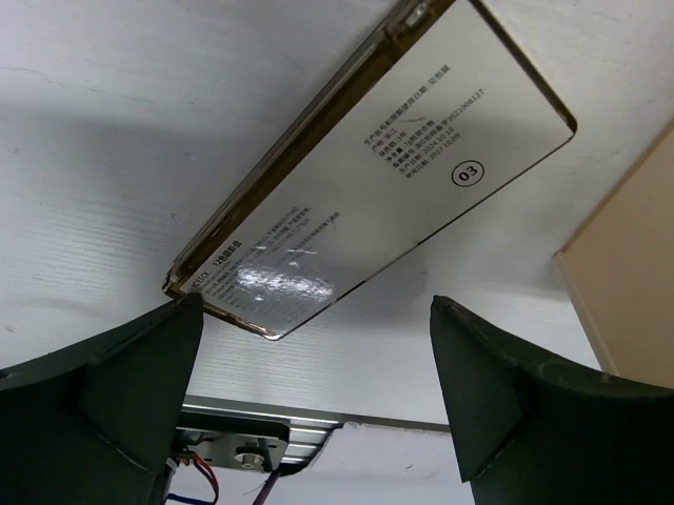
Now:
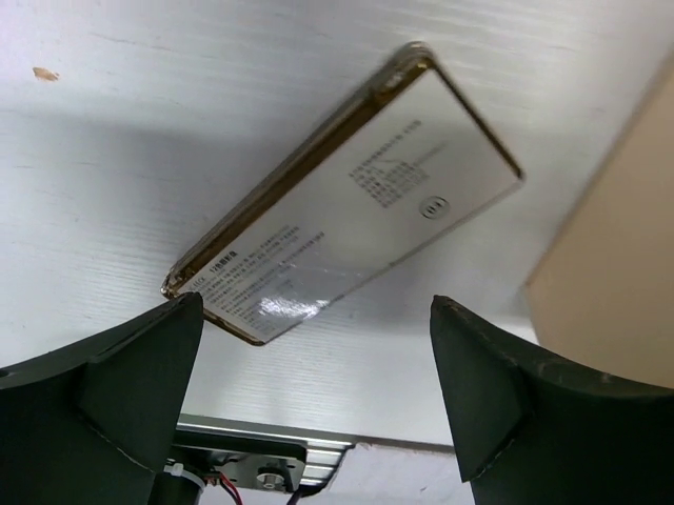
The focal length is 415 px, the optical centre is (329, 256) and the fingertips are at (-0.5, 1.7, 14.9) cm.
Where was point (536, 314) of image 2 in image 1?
[570, 285]
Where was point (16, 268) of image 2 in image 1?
out of view
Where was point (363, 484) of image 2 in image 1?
[348, 463]
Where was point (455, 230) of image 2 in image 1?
[490, 198]
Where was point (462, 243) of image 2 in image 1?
[496, 211]
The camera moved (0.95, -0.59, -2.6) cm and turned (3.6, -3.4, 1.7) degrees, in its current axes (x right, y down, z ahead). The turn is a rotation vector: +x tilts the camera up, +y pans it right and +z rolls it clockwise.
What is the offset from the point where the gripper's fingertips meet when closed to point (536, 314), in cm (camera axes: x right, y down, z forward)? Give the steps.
In image 1: (570, 285)
Lens distortion: small
With the camera's turn undone = (570, 285) rotated by (-3.6, 3.4, -1.7) degrees = (607, 305)
Shift in x = 607 - 536 = 71 px
Pixels from centre = 607 - 329 = 278 px
Depth = (focal length * move right - pixels from centre * move ahead) / shift = (415 * 0.95 - 278 * (-2.6)) / 71 = (394.25 - (-722.8)) / 71 = 1117.05 / 71 = 15.7 cm
Right of the camera = (x - centre x) * depth / focal length = (536 - 329) * 15.7 / 415 = 7.8 cm
Down from the camera = (y - centre y) * depth / focal length = (314 - 256) * 15.7 / 415 = 2.2 cm
Offset = (right, down, depth) - fingertips = (7.8, 2.2, 15.7) - (-0.5, 1.7, 14.9) = (8.3, 0.5, 0.8) cm
If I closed now, would that point be between the fingertips? no
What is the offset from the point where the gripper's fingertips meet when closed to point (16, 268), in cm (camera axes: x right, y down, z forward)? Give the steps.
In image 1: out of view, so can't triangulate
Depth ≈ 17.4 cm
Right of the camera ≈ -13.3 cm
Down from the camera ≈ 0.5 cm
Offset = (right, down, depth) - fingertips = (-13.3, 0.5, 17.4) - (-0.5, 1.7, 14.9) = (-12.8, -1.2, 2.5) cm
If I closed now, would that point be between the fingertips? no
